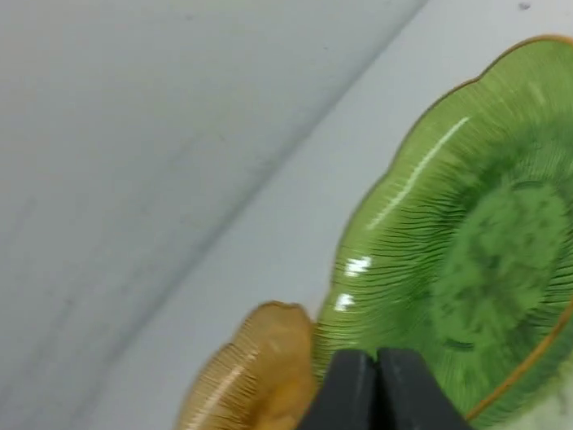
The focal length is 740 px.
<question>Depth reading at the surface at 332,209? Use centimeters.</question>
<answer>67.0</answer>
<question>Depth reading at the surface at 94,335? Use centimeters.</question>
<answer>106.7</answer>
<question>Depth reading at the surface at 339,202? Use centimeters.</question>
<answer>66.4</answer>
